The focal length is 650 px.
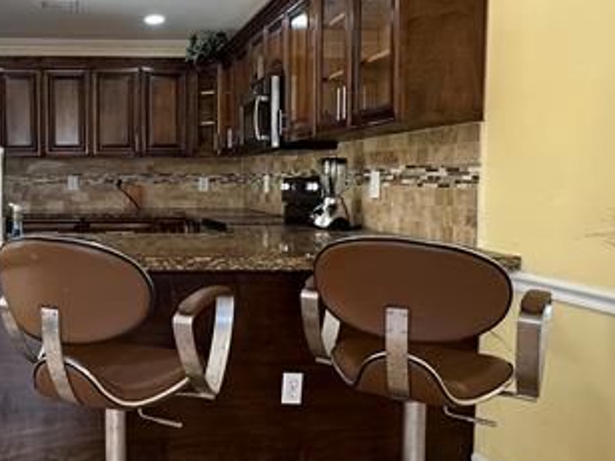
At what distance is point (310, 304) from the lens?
1.84 meters

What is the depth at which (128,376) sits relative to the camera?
1554mm

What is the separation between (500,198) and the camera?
250cm

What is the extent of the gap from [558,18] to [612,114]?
369 mm

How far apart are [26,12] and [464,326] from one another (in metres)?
3.70

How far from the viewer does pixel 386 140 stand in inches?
125

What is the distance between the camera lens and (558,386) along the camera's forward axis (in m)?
2.28

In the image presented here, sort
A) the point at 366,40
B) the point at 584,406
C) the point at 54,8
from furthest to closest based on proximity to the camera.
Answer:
the point at 54,8 > the point at 366,40 > the point at 584,406

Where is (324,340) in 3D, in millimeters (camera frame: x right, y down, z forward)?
(26, 310, 1920)

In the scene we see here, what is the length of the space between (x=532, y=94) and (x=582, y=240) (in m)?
0.49

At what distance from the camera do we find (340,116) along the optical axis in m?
2.87

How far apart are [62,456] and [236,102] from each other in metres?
3.14

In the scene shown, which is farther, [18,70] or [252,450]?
[18,70]

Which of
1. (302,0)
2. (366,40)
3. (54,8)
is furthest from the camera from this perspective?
(54,8)

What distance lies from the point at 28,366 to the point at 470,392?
4.46ft

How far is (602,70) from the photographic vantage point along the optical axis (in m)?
2.08

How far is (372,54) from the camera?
2581mm

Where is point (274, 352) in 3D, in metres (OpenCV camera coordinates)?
(-0.14, 0.43, 2.35)

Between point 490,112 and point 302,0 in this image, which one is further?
point 302,0

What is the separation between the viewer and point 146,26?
4.76 meters

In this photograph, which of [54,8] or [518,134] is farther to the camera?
[54,8]

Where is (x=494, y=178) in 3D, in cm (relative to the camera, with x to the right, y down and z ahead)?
(60, -18, 253)

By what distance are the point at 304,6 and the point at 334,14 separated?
398mm
